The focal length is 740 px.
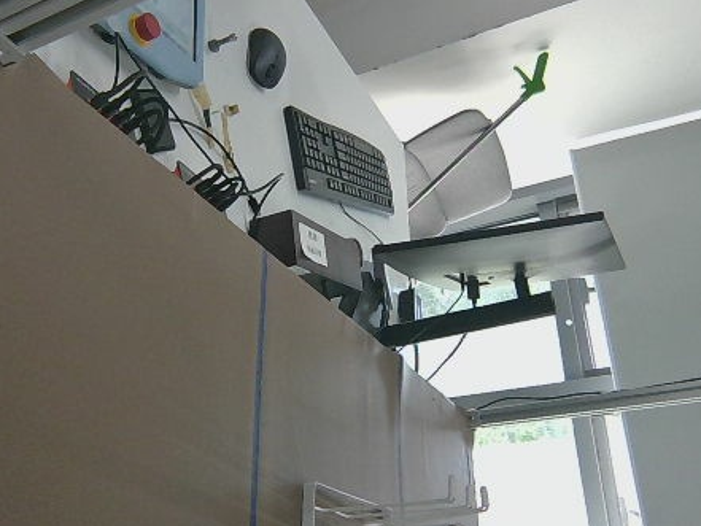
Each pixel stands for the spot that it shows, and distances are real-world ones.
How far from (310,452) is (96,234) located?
0.382 metres

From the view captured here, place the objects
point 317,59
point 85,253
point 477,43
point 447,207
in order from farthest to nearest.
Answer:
point 447,207, point 477,43, point 317,59, point 85,253

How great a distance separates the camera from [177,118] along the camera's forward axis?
904mm

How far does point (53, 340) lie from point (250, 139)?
62.2cm

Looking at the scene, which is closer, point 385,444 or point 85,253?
point 85,253

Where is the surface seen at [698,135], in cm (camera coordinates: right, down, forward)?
(128.8, -47.1, 281.0)

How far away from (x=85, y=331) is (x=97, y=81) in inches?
13.56

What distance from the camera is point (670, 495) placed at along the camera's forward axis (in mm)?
2368

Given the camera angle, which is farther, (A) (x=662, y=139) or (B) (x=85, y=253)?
(A) (x=662, y=139)

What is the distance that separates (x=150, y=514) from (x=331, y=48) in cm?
112.0

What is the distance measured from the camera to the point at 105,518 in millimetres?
524

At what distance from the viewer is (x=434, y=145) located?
7.616ft

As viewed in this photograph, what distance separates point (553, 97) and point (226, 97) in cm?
187.0

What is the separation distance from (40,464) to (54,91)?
0.930 feet

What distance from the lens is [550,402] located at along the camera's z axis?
1.389 metres

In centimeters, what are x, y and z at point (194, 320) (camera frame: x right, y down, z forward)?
(-14.5, 5.3, 67.9)

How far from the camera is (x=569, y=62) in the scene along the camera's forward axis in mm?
2475

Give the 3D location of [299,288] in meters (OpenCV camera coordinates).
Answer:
(-0.062, 0.031, 0.896)

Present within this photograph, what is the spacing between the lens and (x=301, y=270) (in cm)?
101.1

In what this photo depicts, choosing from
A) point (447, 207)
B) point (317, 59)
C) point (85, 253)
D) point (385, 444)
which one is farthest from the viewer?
point (447, 207)

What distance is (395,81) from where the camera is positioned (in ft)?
8.257

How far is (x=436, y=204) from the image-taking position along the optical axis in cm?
253.0

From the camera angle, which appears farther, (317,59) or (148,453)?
(317,59)
